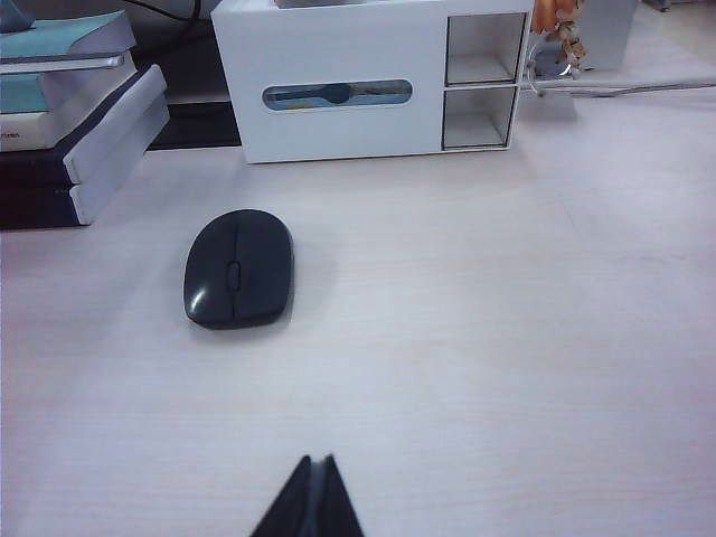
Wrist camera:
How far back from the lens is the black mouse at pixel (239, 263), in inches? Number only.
11.5
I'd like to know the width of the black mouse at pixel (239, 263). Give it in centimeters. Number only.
6.1
